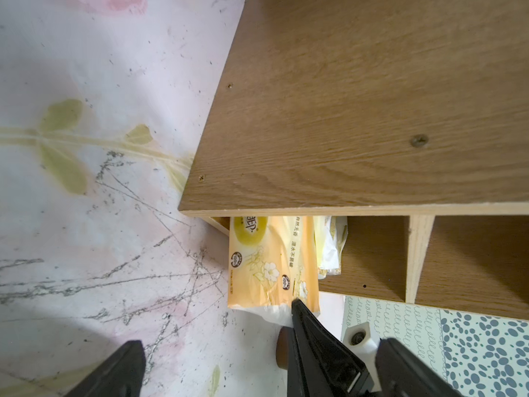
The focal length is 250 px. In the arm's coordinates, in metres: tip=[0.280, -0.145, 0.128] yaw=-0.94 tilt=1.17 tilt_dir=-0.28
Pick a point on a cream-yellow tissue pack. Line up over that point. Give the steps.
Cream-yellow tissue pack: at (274, 270)
Where the gripper would land: (96, 317)
Error right in the image ≈ 0.088 m
Error up in the image ≈ 0.022 m
Image right, in the arm's axes = (cos(yaw), sin(yaw)) = (cos(-0.94), sin(-0.94)) = (0.590, -0.808)
Image up, in the arm's axes = (-sin(yaw), cos(yaw)) = (0.808, 0.590)
Move = error right × image right + error up × image up = 0.088 × (0.590, -0.808) + 0.022 × (0.808, 0.590) = (0.070, -0.058) m
Goal = tip + move = (0.280, -0.145) + (0.070, -0.058) = (0.350, -0.203) m
Length of the move = √(0.070² + (-0.058)²) = 0.091 m
Lined up to begin with (within 0.02 m)? 0.091 ≥ 0.02, so no
